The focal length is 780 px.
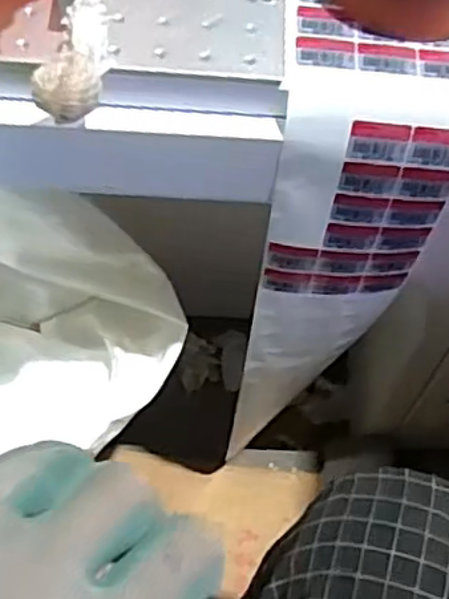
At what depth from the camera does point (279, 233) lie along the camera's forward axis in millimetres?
512

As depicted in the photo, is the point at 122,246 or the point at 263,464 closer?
the point at 122,246

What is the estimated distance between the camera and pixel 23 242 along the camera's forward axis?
0.737 m

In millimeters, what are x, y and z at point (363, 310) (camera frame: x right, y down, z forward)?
(105, 8, 587)

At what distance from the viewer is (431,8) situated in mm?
441

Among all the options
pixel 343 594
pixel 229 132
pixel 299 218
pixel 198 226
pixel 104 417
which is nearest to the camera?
pixel 343 594

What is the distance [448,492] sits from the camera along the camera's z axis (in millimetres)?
407

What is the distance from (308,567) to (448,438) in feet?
1.711

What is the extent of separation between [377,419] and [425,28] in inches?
20.13

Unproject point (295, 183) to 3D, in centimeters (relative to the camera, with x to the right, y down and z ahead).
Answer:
(4.3, -7.0, 47.5)

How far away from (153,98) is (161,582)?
298 mm

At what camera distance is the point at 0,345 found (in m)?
0.747

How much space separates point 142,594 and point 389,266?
0.377m

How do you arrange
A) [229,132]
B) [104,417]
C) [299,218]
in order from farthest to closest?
[104,417] > [299,218] > [229,132]

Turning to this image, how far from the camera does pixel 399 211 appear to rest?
489 millimetres

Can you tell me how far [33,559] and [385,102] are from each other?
32.9 centimetres

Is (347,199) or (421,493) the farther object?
(347,199)

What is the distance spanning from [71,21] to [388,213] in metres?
0.218

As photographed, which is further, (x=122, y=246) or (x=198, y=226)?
(x=198, y=226)

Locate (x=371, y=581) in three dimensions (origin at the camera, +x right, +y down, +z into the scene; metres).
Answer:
(0.072, 0.138, 0.375)

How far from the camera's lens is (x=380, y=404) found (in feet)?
2.766

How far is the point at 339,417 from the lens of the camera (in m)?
1.067

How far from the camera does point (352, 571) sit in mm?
380
